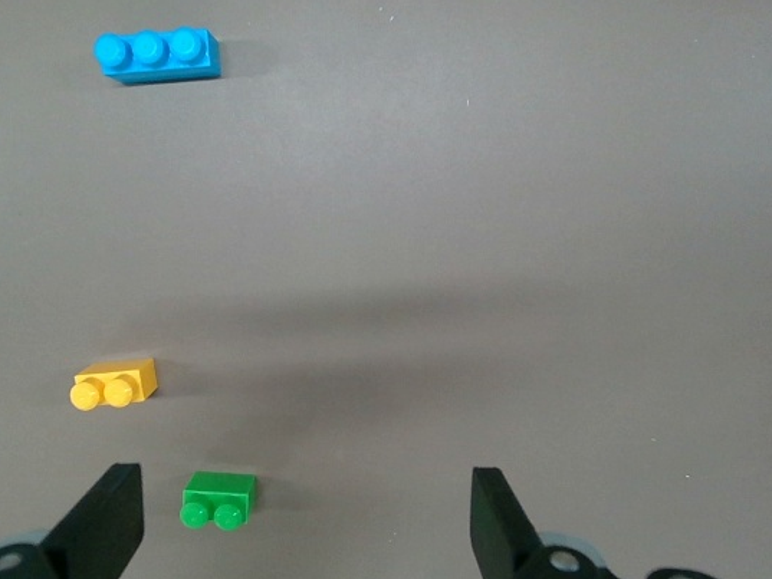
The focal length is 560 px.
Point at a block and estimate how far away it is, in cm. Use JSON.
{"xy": [150, 56], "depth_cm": 46.0}
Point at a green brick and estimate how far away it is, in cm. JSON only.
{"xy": [220, 497], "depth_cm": 52.6}
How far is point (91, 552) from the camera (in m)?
0.119
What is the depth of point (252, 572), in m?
0.580
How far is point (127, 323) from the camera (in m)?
0.544
